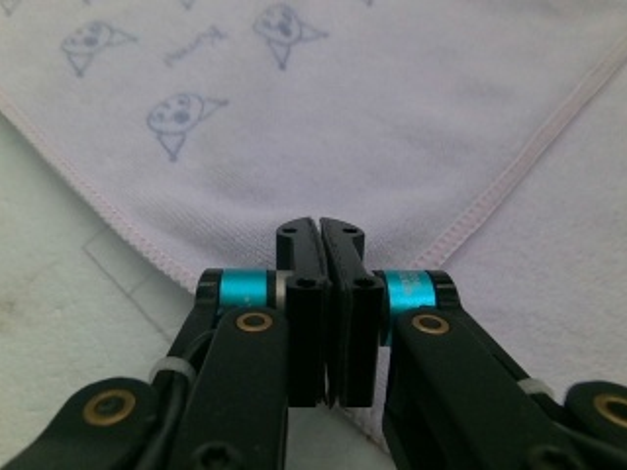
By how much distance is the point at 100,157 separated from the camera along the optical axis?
0.446ft

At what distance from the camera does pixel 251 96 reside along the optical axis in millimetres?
155

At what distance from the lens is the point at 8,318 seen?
11.5 cm

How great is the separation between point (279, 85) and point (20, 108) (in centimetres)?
9.9

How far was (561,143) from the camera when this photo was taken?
5.89 inches

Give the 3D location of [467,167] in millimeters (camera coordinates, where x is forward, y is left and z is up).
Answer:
(142, -49, 22)

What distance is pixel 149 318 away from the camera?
4.60 inches

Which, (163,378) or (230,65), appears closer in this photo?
(163,378)

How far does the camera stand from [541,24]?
17.7 cm

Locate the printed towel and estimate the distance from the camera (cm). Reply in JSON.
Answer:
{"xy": [330, 118], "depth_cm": 15.1}

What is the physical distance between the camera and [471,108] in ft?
0.501

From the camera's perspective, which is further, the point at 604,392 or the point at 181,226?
the point at 181,226

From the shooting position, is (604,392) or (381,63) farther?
(381,63)

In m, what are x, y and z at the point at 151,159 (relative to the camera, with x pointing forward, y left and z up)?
(0.135, 0.053, 0.025)

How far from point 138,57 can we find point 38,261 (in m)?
0.089

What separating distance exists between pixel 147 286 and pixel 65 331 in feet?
0.085

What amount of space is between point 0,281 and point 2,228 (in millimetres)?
19

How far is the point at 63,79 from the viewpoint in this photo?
15.8 centimetres
